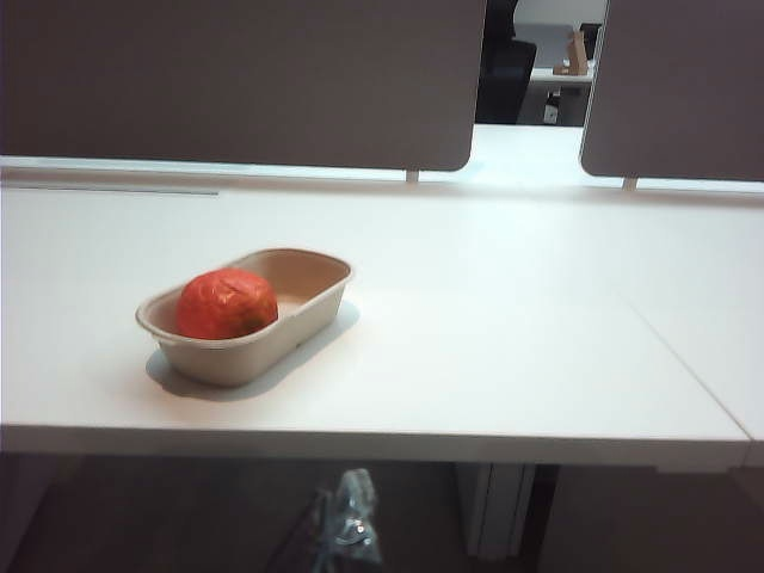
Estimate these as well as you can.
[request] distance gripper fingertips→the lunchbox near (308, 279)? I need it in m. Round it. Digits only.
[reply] 0.44
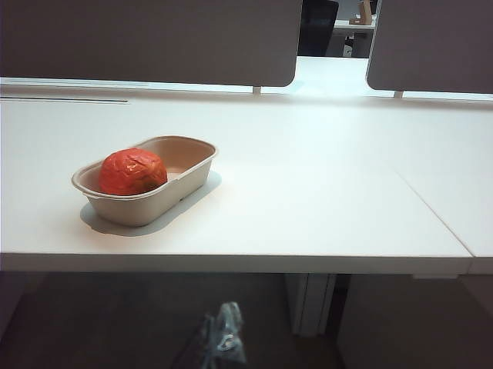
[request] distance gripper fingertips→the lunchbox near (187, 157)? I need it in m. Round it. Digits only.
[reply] 0.43
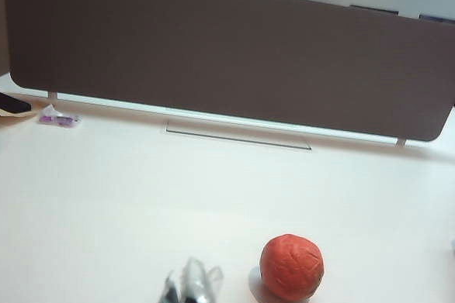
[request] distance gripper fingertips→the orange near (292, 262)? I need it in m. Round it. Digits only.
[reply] 0.32
